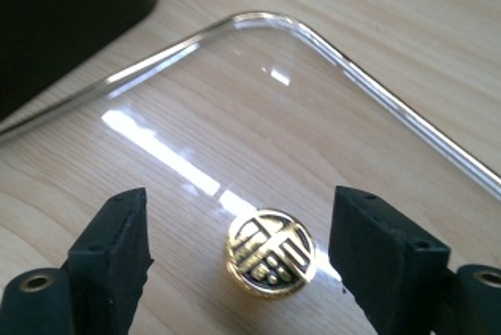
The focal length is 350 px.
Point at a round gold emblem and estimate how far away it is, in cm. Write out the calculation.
Pixel: (270, 250)
Endpoints: (227, 254), (314, 254)
Apparent span = 314 - 227 = 87 px
True span ≈ 3.8 cm
Distance from the camera = focal length · true span / apparent span = 350 · 3.8 / 87 = 15.3 cm
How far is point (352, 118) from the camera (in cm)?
19.0
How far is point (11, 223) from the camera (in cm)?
15.0
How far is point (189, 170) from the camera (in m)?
0.168
